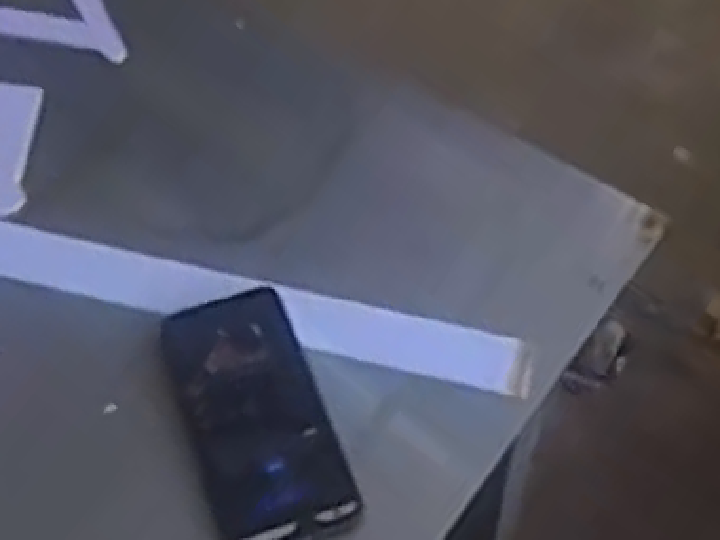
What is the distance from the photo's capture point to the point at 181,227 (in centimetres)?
80.8

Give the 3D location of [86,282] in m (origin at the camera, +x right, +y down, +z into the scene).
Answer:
(-0.175, 0.008, 0.777)

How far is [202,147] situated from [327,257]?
0.13m

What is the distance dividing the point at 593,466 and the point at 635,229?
770 mm

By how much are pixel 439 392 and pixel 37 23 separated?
433 millimetres

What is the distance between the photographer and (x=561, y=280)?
772 mm

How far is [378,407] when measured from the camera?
0.72 m

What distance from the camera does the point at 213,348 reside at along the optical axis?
2.380 ft

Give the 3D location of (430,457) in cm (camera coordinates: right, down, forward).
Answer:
(4.0, 10.8, 70.7)

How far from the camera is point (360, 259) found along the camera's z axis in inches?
31.35

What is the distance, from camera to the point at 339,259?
2.612 ft

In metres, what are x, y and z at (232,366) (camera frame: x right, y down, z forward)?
(-0.076, 0.057, 0.721)

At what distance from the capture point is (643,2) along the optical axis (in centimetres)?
208.1

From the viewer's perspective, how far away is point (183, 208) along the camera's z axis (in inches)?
32.11

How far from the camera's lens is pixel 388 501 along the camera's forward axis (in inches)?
26.84
